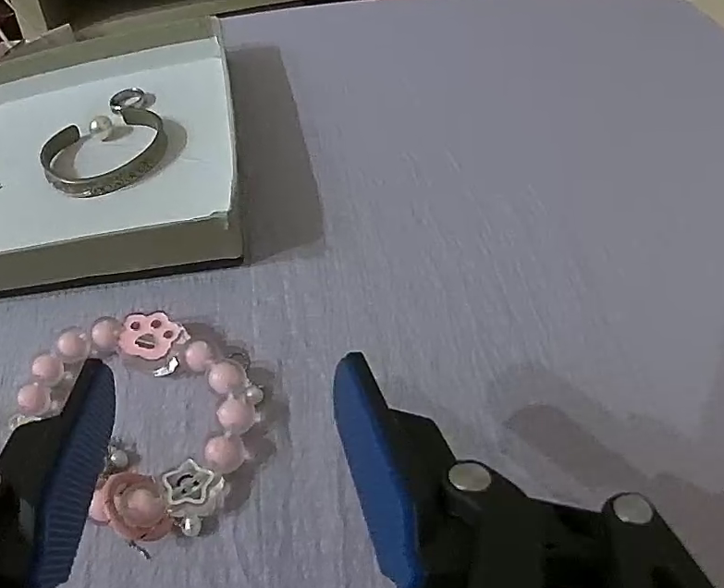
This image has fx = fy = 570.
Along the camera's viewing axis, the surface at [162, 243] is 20.1 cm out.
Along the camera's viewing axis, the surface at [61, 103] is 30.1 cm out.
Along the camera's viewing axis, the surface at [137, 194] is 24.7 cm out.
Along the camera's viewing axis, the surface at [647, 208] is 24.2 cm out.
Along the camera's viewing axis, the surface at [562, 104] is 29.3 cm out.
